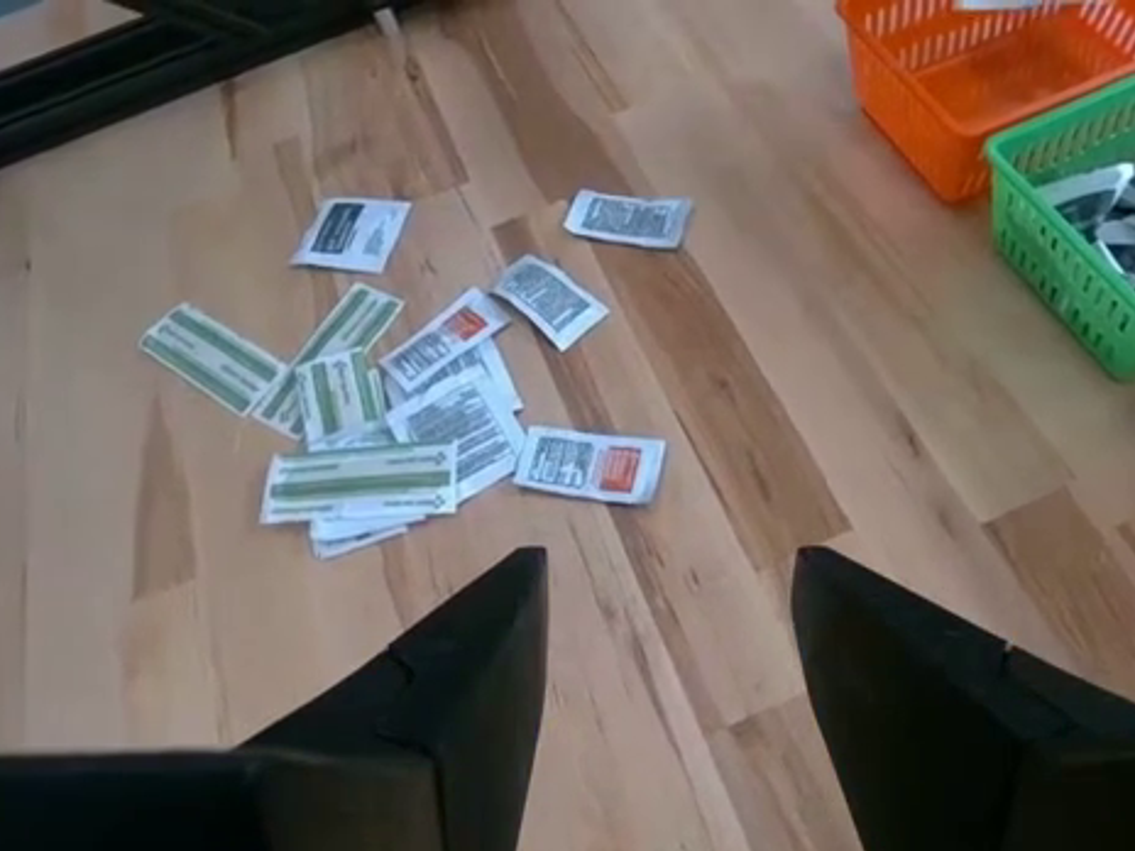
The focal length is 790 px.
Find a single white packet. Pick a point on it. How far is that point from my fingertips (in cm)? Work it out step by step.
Where the fingertips would meet: at (682, 576), depth ≈ 10.9 cm
Single white packet: at (629, 216), depth ≈ 40.8 cm
Forward = object depth - fingertip depth = 40.8 - 10.9 = 29.9 cm
Right of the fingertips ≈ 0.2 cm
Down from the fingertips ≈ -13.5 cm
Total distance = √(forward² + right² + down²) = √(29.9² + 0.2² + (-13.5)²) = 32.8 cm
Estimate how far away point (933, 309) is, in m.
0.359
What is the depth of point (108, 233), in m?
0.470
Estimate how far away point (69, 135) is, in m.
0.517
